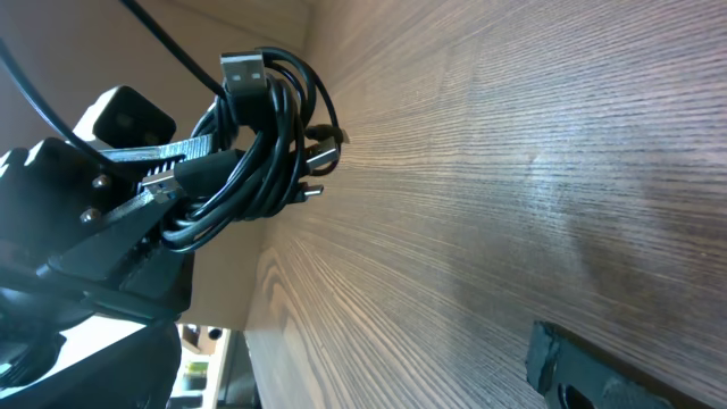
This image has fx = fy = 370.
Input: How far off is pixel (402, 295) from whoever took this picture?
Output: Relative to the camera, pixel (402, 295) sits at a depth of 28.7 cm.
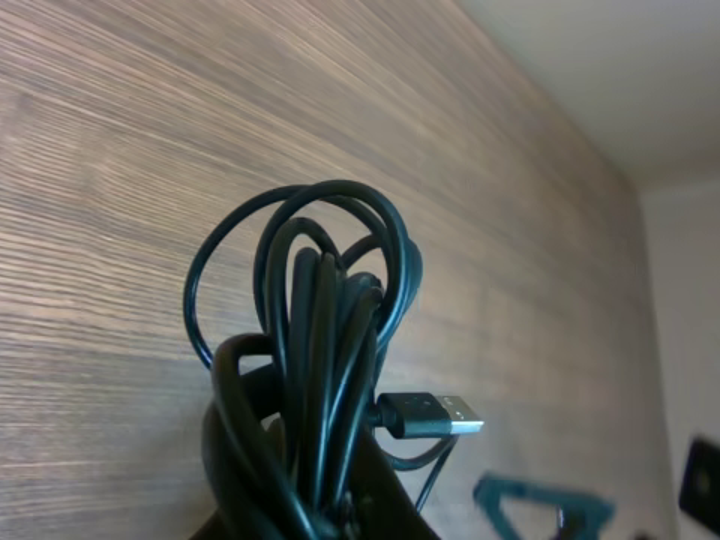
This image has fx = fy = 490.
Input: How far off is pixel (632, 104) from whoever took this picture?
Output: Relative to the camera, pixel (632, 104) sits at a depth of 67.3 cm.
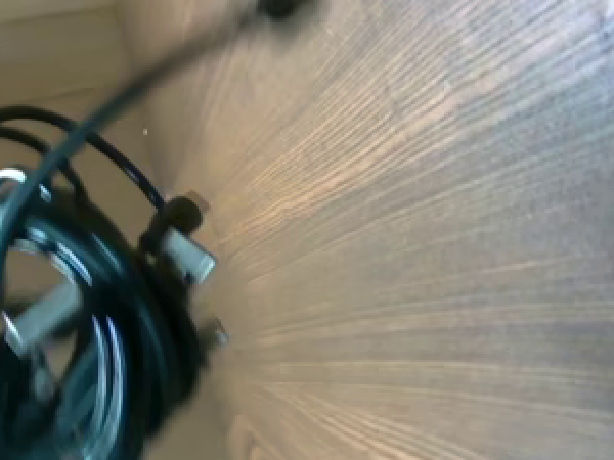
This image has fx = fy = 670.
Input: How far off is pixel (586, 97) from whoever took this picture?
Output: Relative to the camera, pixel (586, 97) sits at a depth of 19.0 cm.
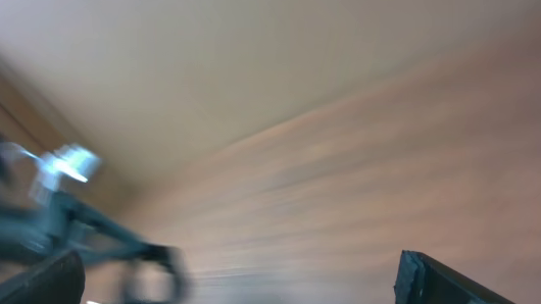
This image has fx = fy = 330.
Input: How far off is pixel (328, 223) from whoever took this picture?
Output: Relative to the camera, pixel (328, 223) sits at a depth of 38.7 cm.
